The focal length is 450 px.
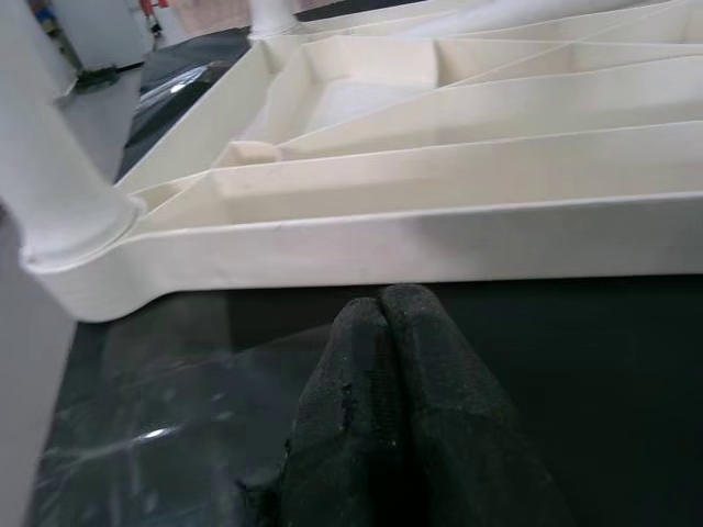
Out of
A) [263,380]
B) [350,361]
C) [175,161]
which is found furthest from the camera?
[175,161]

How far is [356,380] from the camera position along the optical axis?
6.6cm

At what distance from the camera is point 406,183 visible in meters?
0.172

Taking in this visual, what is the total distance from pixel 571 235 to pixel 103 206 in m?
0.164

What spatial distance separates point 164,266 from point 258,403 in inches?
2.72

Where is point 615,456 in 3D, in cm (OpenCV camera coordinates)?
(6.8, 4.9, 11.2)

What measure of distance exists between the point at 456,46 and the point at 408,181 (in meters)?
0.138

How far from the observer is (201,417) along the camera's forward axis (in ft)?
0.486

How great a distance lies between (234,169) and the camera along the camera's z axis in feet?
0.608

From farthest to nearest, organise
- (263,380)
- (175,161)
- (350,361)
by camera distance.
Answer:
(175,161)
(263,380)
(350,361)

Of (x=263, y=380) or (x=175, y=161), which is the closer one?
(x=263, y=380)

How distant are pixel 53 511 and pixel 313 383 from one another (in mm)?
120

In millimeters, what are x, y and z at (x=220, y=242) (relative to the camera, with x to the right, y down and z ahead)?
(-47, -8, 159)

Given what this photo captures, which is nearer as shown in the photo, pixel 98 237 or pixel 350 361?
pixel 350 361

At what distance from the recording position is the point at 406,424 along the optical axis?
0.207ft

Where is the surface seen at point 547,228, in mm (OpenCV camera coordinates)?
(59, -11, 133)

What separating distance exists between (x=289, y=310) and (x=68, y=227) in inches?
3.33

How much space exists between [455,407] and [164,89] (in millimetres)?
470

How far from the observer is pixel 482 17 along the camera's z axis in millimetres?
300

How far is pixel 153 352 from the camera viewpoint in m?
0.173

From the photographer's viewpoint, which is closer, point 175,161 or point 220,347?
point 220,347

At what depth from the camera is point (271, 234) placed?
15.2 centimetres

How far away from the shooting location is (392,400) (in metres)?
0.065
